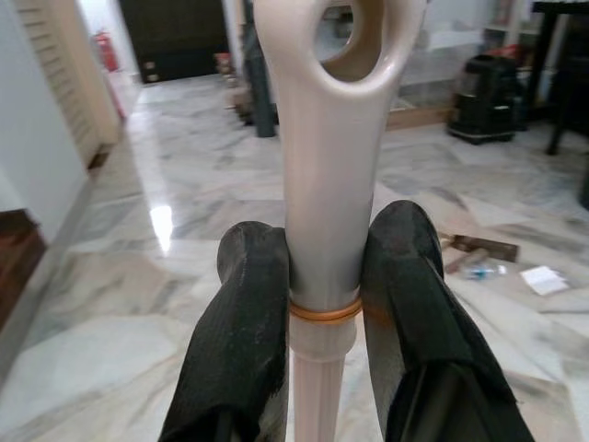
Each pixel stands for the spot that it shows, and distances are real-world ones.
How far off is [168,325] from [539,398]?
0.978 meters

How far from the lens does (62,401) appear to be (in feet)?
3.080

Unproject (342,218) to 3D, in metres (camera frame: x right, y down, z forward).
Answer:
(0.010, 0.000, 0.081)

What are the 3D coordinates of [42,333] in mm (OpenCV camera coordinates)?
(-768, 349, 1134)

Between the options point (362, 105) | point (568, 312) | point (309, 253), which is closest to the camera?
point (362, 105)

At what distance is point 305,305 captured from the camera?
0.095 meters

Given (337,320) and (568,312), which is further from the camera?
(568,312)

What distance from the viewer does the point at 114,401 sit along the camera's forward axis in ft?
3.036

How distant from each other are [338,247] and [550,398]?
1045 millimetres

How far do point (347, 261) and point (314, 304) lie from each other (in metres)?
0.015

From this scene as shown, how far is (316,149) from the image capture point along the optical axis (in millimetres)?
71

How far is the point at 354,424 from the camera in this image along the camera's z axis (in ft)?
2.765

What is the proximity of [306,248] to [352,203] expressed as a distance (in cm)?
1.5

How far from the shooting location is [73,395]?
3.120ft

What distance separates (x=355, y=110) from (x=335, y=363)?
0.083 m

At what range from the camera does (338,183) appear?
7.5 centimetres

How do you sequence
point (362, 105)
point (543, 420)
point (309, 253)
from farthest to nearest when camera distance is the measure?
point (543, 420)
point (309, 253)
point (362, 105)

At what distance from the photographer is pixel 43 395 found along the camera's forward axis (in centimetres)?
95.7

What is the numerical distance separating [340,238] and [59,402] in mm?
1140

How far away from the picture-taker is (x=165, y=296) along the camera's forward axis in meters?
1.218

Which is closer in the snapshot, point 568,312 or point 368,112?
point 368,112

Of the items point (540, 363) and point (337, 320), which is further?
point (540, 363)

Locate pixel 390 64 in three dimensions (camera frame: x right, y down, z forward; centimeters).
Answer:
(1.7, -2.7, 6.6)
